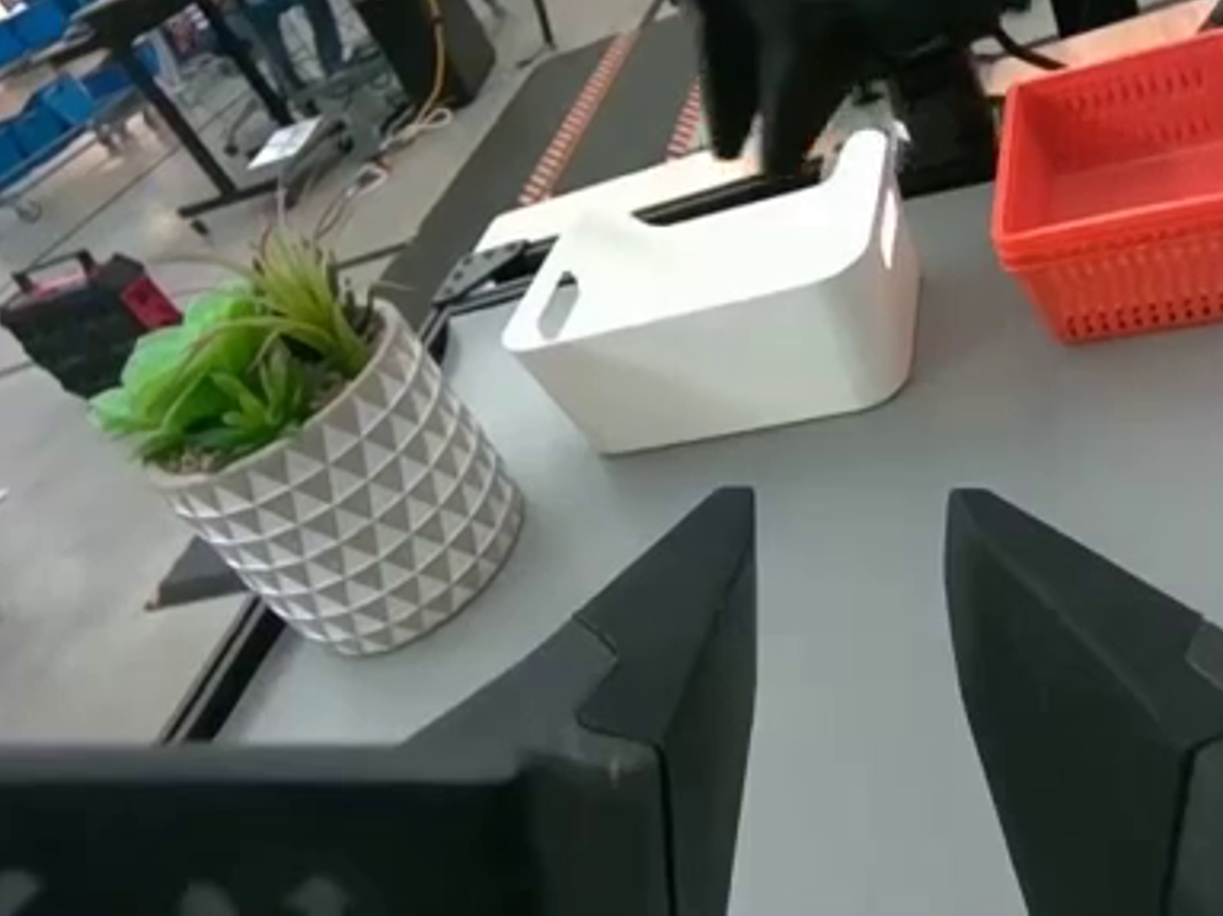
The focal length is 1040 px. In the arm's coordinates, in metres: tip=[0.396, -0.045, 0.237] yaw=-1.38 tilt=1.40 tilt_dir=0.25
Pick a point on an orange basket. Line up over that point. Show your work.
Orange basket: at (1122, 231)
Where the gripper would land: below the picture
Gap right in the picture ≈ 0.103 m
Gap up in the picture ≈ 0.334 m
Picture right, in the arm's axes = (cos(yaw), sin(yaw)) = (cos(-1.38), sin(-1.38)) = (0.190, -0.982)
Picture up, in the arm's axes = (-sin(yaw), cos(yaw)) = (0.982, 0.190)
Move = gap right · picture right + gap up · picture up = 0.103 · (0.190, -0.982) + 0.334 · (0.982, 0.190) = (0.348, -0.038) m
New position = tip + move = (0.396, -0.045) + (0.348, -0.038) = (0.744, -0.083) m
Length of the move = √(0.348² + (-0.038)²) = 0.350 m
Lined up before moving (within 0.02 m)? 0.350 ≥ 0.02, so no
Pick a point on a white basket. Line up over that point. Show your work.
White basket: at (726, 327)
Where the gripper would land: below the picture
Gap right in the picture ≈ -0.083 m
Gap up in the picture ≈ 0.356 m
Picture right, in the arm's axes = (cos(yaw), sin(yaw)) = (cos(-1.38), sin(-1.38)) = (0.190, -0.982)
Picture up, in the arm's axes = (-sin(yaw), cos(yaw)) = (0.982, 0.190)
Move = gap right · picture right + gap up · picture up = -0.083 · (0.190, -0.982) + 0.356 · (0.982, 0.190) = (0.334, 0.149) m
New position = tip + move = (0.396, -0.045) + (0.334, 0.149) = (0.730, 0.104) m
Length of the move = √(0.334² + 0.149²) = 0.366 m
Lined up before moving (within 0.02 m)? 0.366 ≥ 0.02, so no
